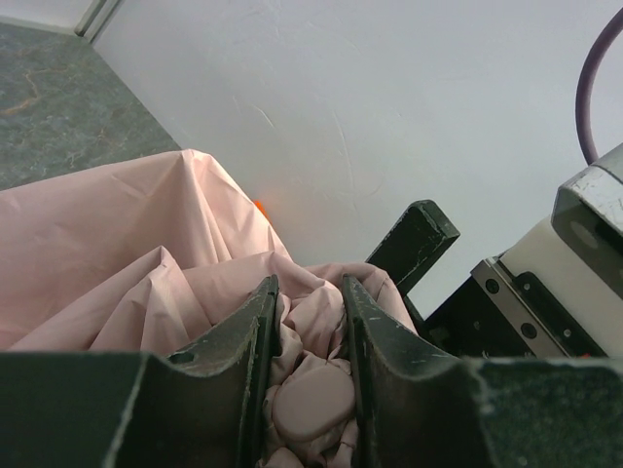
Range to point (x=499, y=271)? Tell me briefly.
About 14.7 cm from the camera.

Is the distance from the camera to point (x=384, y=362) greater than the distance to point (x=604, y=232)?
No

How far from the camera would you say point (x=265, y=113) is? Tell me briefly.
Roughly 76.2 cm.

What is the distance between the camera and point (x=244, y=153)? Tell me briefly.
80.0 cm or so.

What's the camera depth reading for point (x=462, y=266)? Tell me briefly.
I'd say 79.0 cm.

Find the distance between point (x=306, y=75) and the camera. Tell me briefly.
That's 72.2 cm.

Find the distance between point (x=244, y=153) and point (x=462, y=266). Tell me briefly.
Straight line: 51.2 cm.

